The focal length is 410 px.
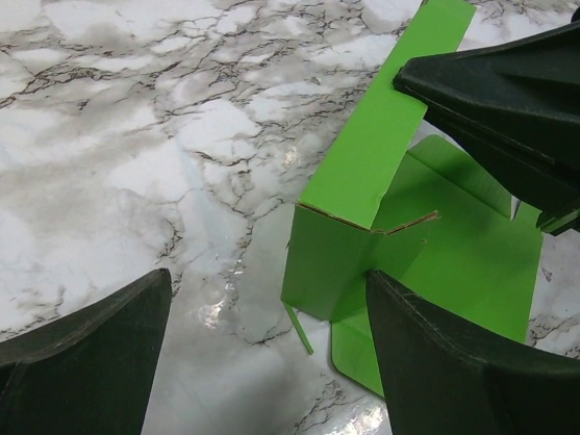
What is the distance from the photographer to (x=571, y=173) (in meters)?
0.153

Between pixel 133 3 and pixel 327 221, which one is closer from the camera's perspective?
pixel 327 221

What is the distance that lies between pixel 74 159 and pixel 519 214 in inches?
9.97

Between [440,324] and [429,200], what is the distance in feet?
0.516

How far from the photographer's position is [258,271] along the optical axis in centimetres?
19.1

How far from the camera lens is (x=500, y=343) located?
8.2 cm

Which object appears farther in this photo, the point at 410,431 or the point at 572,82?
the point at 572,82

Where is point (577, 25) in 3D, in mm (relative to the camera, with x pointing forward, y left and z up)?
(157, -109, 73)

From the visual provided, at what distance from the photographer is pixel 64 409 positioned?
3.02 inches

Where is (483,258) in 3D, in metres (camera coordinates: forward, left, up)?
(0.232, -0.110, -0.023)

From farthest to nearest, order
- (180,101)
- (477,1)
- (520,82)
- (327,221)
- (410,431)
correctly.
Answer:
(477,1), (180,101), (520,82), (327,221), (410,431)

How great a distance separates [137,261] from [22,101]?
97 millimetres

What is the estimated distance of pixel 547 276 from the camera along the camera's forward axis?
9.61 inches

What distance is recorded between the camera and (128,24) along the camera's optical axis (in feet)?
0.750

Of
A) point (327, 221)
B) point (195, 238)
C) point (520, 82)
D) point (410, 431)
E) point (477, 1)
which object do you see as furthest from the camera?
point (477, 1)

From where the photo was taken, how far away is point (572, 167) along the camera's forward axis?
14.5 centimetres

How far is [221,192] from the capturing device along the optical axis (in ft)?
0.662

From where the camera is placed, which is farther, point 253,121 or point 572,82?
point 253,121

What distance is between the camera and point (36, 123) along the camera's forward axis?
0.616 ft

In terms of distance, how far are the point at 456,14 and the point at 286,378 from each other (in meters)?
0.179

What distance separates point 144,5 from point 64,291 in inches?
6.74

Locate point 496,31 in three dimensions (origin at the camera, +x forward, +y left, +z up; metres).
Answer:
(0.341, -0.171, 0.154)

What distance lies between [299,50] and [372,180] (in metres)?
0.162
